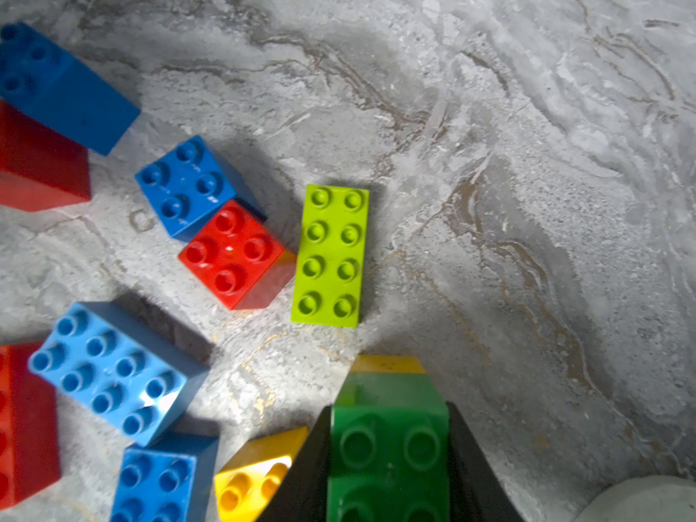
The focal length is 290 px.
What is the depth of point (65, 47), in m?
0.172
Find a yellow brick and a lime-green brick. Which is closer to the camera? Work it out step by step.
Yellow brick: at (246, 483), depth ≈ 12.0 cm
Lime-green brick: at (334, 224), depth ≈ 14.5 cm
Depths: 12.0 < 14.5
Answer: yellow brick
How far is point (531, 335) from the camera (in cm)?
16.0
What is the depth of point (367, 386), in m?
0.099
